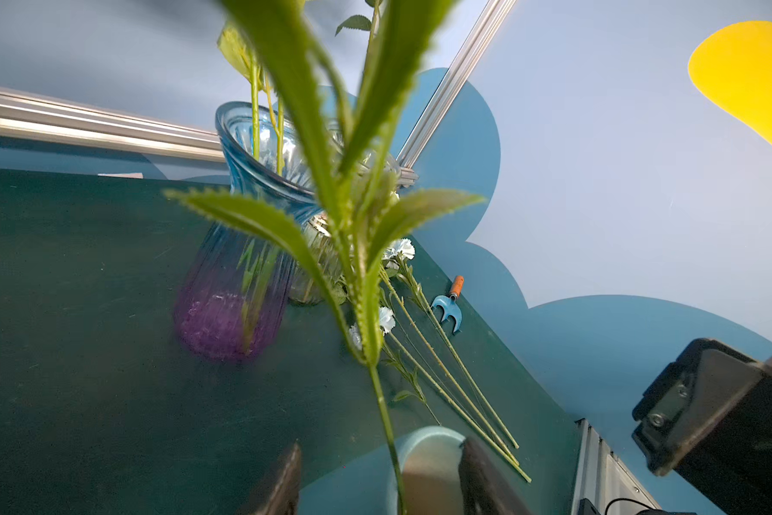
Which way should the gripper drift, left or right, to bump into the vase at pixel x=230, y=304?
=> Left
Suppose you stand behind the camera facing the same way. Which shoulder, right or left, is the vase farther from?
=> Right
